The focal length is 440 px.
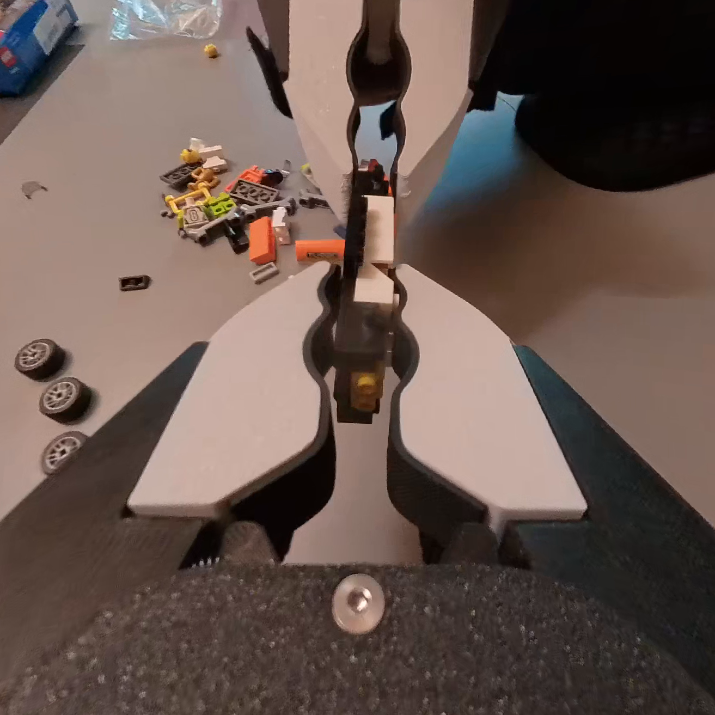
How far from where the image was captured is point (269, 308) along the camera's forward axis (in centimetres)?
10.4

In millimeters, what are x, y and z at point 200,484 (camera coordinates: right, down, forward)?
(-23, 18, 69)

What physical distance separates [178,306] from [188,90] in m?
0.26

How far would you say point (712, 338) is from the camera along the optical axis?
0.711 feet

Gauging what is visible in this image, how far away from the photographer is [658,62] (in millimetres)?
249

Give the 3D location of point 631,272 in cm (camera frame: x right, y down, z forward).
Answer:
(15.5, -5.0, 24.0)

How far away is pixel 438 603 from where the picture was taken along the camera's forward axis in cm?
5.3

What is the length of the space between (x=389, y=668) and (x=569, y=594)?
2.2 centimetres

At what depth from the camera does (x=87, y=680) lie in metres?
0.05

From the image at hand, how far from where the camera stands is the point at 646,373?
0.21 metres

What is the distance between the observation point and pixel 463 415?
0.08 metres

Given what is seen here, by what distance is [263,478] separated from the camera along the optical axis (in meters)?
0.07

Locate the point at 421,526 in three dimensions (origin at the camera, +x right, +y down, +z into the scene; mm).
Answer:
(11, 28, 79)

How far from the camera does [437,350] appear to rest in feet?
0.30

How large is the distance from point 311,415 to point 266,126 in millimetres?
338
